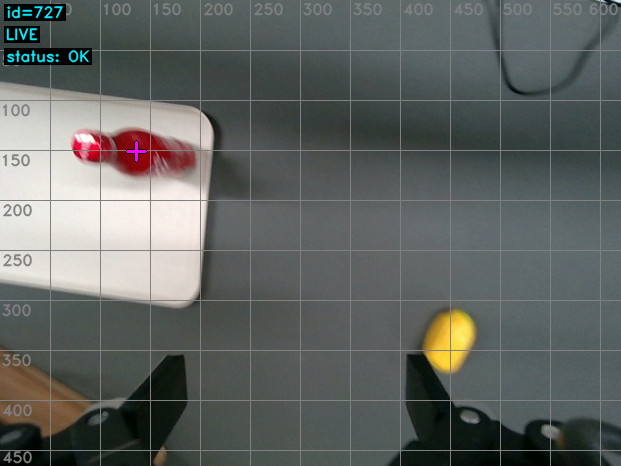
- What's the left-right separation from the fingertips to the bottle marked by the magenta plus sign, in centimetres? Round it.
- 17 cm left
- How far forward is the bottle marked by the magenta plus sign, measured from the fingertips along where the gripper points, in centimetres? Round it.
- 22 cm
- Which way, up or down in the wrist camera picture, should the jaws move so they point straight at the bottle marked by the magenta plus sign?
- up
